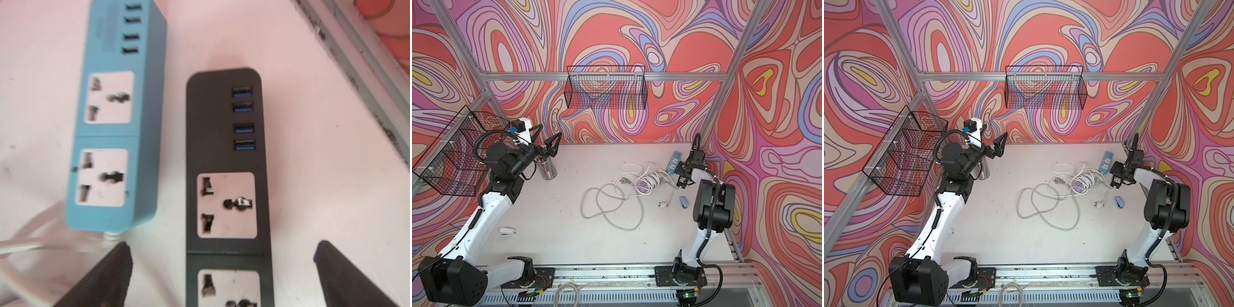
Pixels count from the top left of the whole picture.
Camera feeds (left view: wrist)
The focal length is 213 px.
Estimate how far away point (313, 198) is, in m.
0.150
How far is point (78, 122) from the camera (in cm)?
15.3
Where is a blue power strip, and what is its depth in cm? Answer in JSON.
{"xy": [115, 101], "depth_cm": 15.2}
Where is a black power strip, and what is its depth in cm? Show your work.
Position in the image: (224, 126)
Opposite edges: (186, 195), (268, 195)
Size in the image = 268 - 186 = 82 px
Physical size: about 5.0 cm
Depth = focal length * physical size / size in the image = 213 * 5.0 / 82 = 13.0 cm
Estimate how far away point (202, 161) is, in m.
0.135
